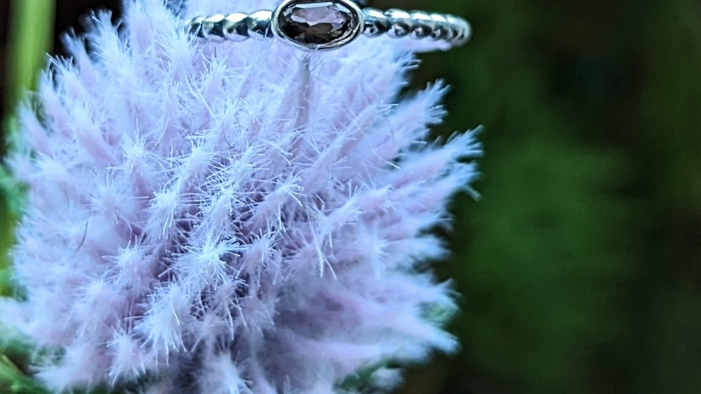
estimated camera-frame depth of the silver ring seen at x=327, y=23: 8 centimeters
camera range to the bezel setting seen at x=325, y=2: 8 centimeters
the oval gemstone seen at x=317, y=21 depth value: 8 centimeters
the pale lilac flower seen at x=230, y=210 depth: 8 centimeters
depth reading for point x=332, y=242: 9 centimeters
